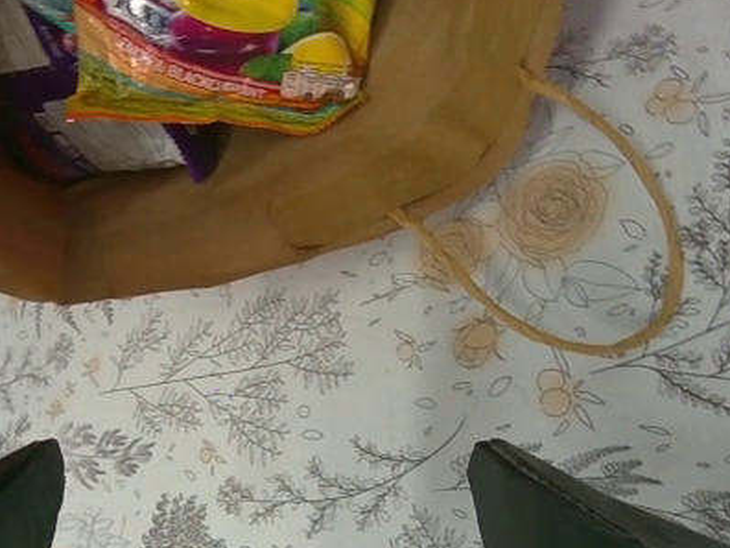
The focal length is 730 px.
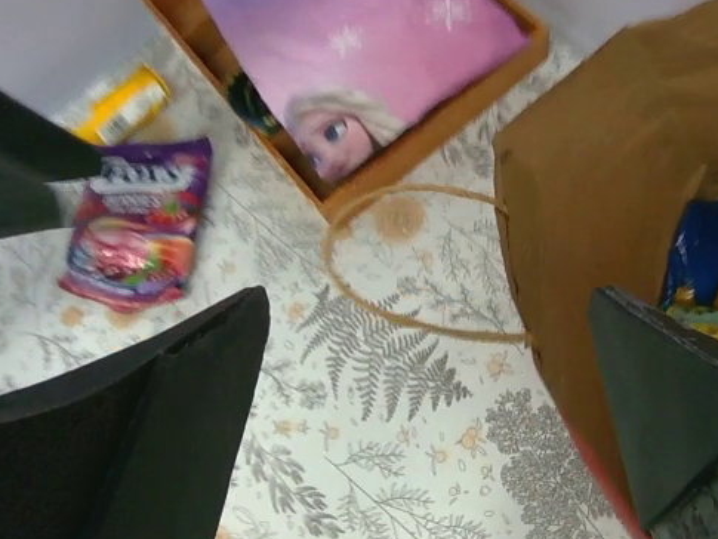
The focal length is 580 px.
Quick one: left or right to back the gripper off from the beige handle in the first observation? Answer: Left
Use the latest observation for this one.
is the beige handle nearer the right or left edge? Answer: Right
